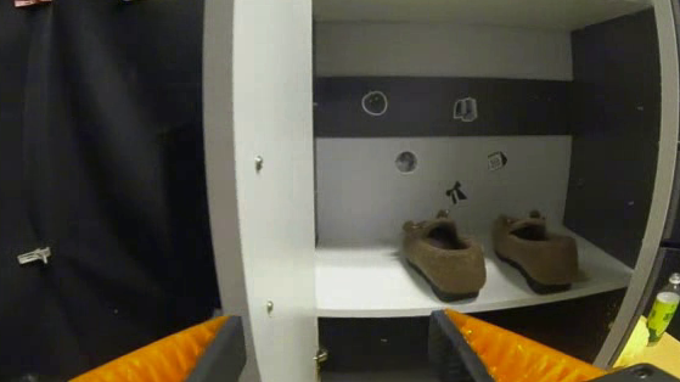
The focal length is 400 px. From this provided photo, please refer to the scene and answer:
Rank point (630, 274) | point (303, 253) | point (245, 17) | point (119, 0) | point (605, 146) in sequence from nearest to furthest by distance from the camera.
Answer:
point (245, 17), point (303, 253), point (630, 274), point (605, 146), point (119, 0)

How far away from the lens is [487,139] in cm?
67.2

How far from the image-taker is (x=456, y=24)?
0.615 metres

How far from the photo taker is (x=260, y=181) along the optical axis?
204 mm

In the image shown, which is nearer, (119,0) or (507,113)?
(507,113)

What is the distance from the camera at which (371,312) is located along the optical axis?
1.506 ft

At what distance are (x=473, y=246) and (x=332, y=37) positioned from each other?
0.455 metres

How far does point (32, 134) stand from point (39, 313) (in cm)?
51.0

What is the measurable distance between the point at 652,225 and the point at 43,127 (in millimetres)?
1210

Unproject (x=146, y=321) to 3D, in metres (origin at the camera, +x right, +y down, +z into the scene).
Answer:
(-0.537, 0.442, 0.954)

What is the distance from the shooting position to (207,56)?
0.499ft

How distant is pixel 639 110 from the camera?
436 millimetres

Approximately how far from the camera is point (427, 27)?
0.619 meters

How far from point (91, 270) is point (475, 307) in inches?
36.32

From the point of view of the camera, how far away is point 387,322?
711mm

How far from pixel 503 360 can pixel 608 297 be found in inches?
21.46

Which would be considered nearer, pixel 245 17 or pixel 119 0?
pixel 245 17

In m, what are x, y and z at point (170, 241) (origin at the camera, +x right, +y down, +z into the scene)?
(-0.431, 0.160, 0.932)

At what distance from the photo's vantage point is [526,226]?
529 millimetres

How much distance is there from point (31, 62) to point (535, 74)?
1138 millimetres

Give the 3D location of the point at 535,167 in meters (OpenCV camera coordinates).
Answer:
(0.378, -0.040, 0.684)

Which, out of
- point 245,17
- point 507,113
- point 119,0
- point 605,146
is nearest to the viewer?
point 245,17

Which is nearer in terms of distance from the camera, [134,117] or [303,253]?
[303,253]
